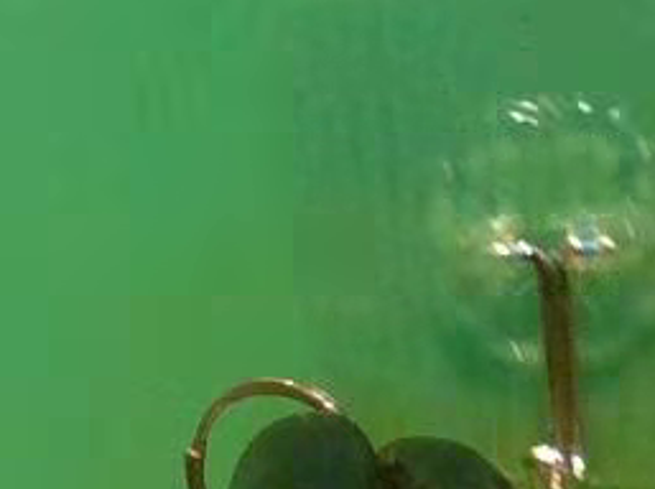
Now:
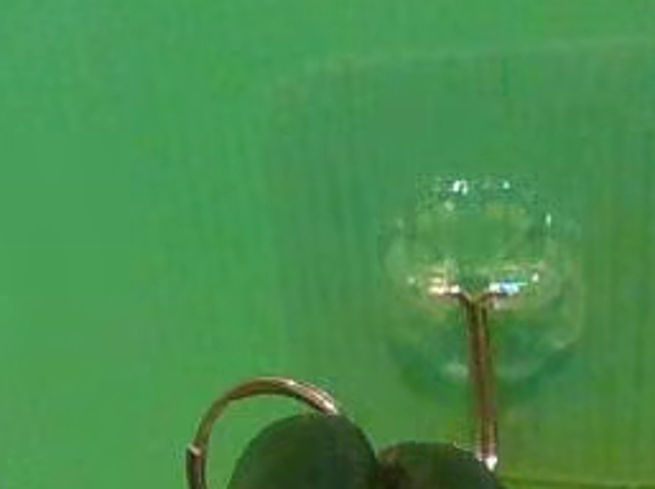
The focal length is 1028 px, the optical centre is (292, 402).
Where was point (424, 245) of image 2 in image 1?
[476, 194]
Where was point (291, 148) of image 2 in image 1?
[303, 79]
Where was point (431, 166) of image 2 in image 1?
[489, 89]
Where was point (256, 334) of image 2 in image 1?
[261, 320]
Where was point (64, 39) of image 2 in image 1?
out of view
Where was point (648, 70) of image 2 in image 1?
out of view
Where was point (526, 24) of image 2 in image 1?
out of view
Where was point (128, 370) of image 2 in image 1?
[103, 372]
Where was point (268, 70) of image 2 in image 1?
out of view
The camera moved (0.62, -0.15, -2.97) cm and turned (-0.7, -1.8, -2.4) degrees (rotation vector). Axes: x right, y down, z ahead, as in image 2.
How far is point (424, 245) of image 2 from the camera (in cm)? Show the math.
Match in image 1: (476, 194)
Lens distortion: small
With the camera's turn undone = (476, 194) rotated by (0.7, 1.8, 2.4) degrees = (519, 188)
Shift in x = 519 − 424 = 95 px
Pixels from centre = 519 − 292 = 227 px
Depth = (focal length × move right − pixels from centre × move ahead) / shift = (1028 × 0.62 − 227 × (-2.97)) / 95 = (637.36 − (-674.19)) / 95 = 1311.55 / 95 = 13.8 cm
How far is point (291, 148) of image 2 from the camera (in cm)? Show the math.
Match in image 1: (303, 79)
Lens distortion: small
With the camera's turn undone = (303, 79) rotated by (0.7, 1.8, 2.4) degrees = (349, 66)
Shift in y = 66 − 148 = -82 px
Pixels from centre = 66 − 402 = -336 px
Depth = (focal length × move down − pixels from centre × move ahead) / shift = (1028 × (-0.15) − (-336) × (-2.97)) / (-82) = (-154.2 − 997.92) / (-82) = -1152.12 / (-82) = 14.1 cm
